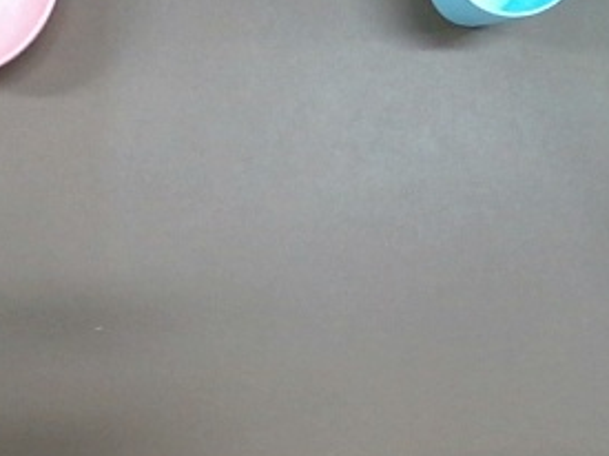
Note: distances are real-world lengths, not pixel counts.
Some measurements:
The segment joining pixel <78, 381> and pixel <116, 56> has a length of 21.1 cm.
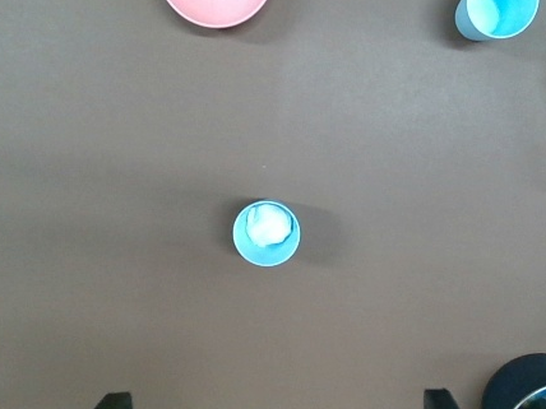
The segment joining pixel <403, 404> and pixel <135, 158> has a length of 50.3 cm.
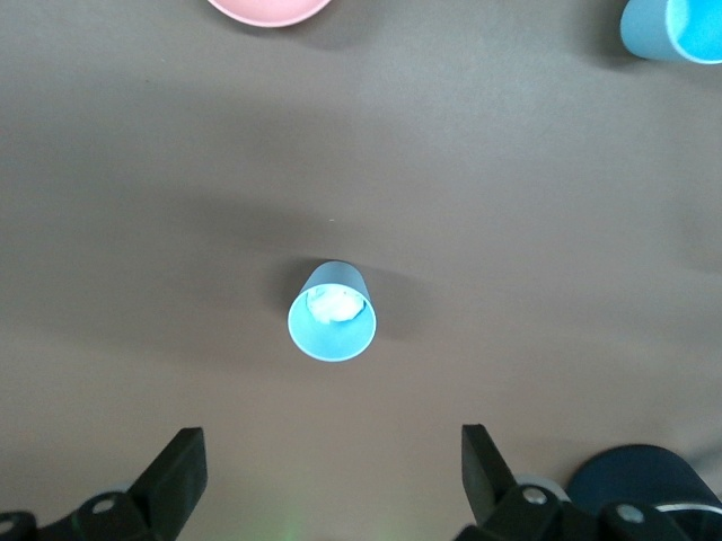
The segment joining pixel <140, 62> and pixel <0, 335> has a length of 36.0 cm.
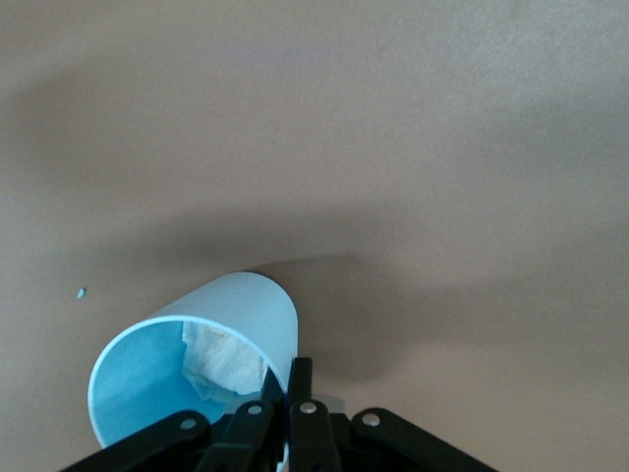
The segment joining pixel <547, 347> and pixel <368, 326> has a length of 9.9 cm.
